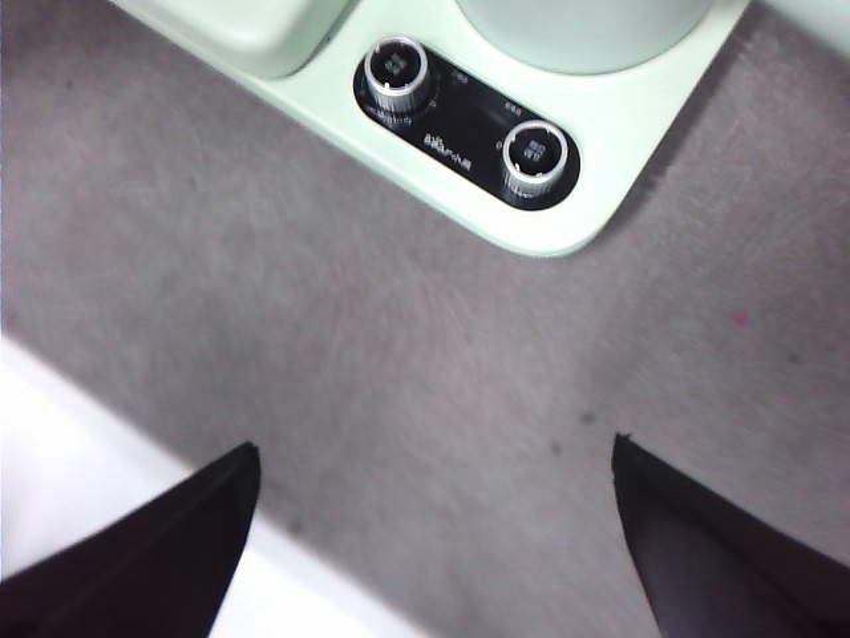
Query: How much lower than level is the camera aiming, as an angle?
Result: 82 degrees
